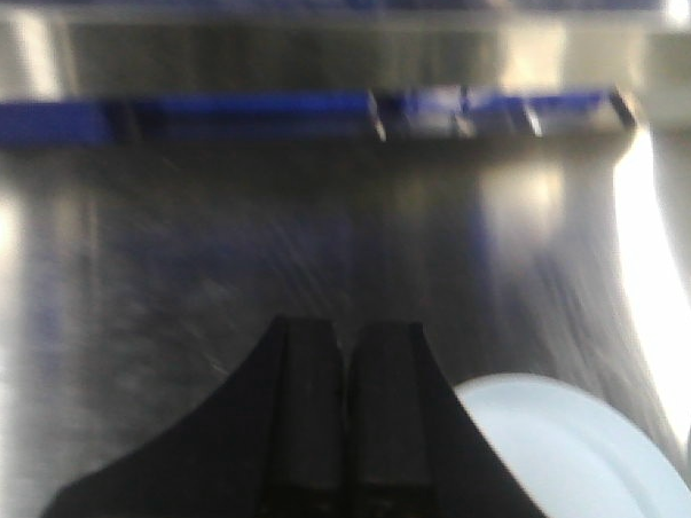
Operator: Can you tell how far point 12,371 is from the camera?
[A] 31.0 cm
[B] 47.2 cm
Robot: A
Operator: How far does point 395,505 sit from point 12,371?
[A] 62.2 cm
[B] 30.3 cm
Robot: B
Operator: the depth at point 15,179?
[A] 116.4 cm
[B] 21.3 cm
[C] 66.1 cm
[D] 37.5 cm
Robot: D
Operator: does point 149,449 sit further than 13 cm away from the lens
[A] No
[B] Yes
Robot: A
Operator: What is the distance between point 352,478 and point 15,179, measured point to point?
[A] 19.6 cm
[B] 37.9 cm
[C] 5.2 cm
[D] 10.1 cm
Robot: B
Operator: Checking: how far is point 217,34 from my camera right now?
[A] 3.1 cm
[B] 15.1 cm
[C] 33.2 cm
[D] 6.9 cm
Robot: C
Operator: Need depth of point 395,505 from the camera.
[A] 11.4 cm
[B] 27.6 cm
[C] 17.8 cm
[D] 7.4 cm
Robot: D
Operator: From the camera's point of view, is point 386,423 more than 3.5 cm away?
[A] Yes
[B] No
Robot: A
